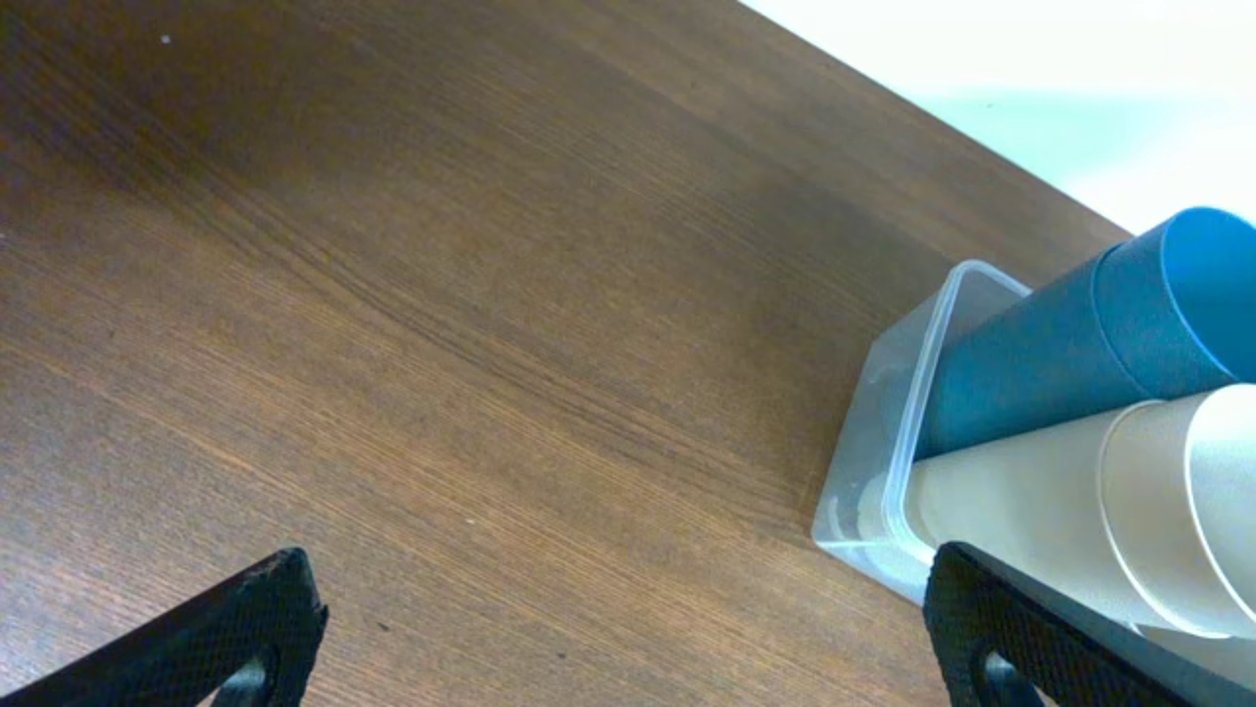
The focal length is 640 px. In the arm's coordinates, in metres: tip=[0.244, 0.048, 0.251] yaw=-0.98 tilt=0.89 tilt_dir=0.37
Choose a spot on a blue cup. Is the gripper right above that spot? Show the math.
Blue cup: pixel (1131, 332)
Where the gripper would land: (491, 611)
Offset right in the image ≈ 0.242 m
Offset up in the image ≈ 0.109 m
Image right, in the arm's axes = (cos(yaw), sin(yaw)) = (cos(-0.98), sin(-0.98)) = (0.557, -0.830)
Image up, in the arm's axes = (-sin(yaw), cos(yaw)) = (0.830, 0.557)
Move = offset right × image right + offset up × image up = 0.242 × (0.557, -0.830) + 0.109 × (0.830, 0.557) = (0.225, -0.140) m
Target = tip + move = (0.244, 0.048) + (0.225, -0.140) = (0.469, -0.092) m
Distance to move = √(0.225² + (-0.140)²) = 0.265 m
Lined up (within 0.02 m)? 0.265 ≥ 0.02, so no
